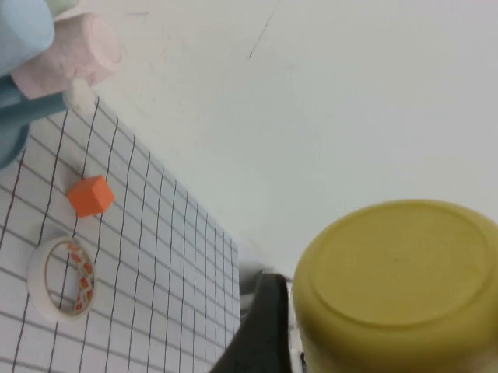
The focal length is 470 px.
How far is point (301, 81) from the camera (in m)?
0.66
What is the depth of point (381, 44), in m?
0.62
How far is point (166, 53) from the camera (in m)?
0.61
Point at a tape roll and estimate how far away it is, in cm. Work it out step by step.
Location: (45, 306)
Endpoints: (61, 237), (61, 321)
Size in pixels = 321 − 237 = 84 px
Real size ≈ 8.8 cm
Distance = focal length × real size / size in pixels = 470 × 8.8 / 84 = 49.2 cm
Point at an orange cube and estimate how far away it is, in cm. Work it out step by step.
Location: (90, 197)
Endpoints: (73, 206), (109, 187)
Size in pixels = √((109 − 73)² + (206 − 187)²) = 41 px
Real size ≈ 4.7 cm
Distance = focal length × real size / size in pixels = 470 × 4.7 / 41 = 53.9 cm
